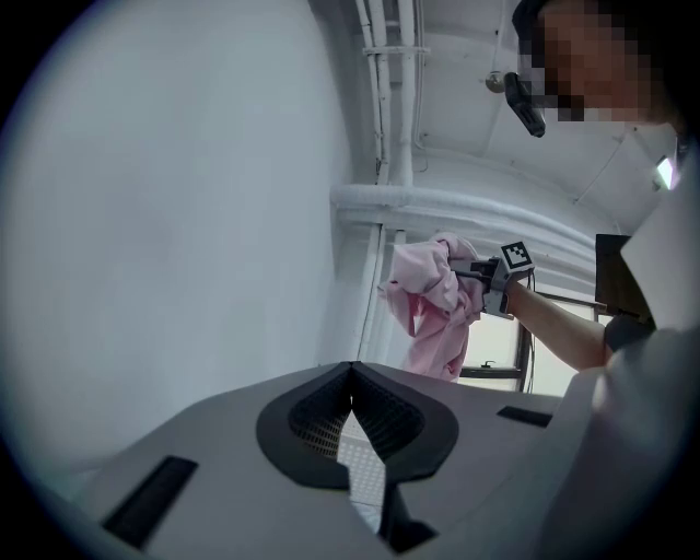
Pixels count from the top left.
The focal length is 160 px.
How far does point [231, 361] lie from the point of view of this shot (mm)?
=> About 478 millimetres
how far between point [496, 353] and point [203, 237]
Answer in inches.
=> About 90.4 inches
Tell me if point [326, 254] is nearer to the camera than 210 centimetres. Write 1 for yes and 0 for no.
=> 1
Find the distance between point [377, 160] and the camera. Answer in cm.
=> About 139.2 centimetres
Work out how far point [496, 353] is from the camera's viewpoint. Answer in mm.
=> About 1297 millimetres
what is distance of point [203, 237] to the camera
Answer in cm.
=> About 35.3 centimetres
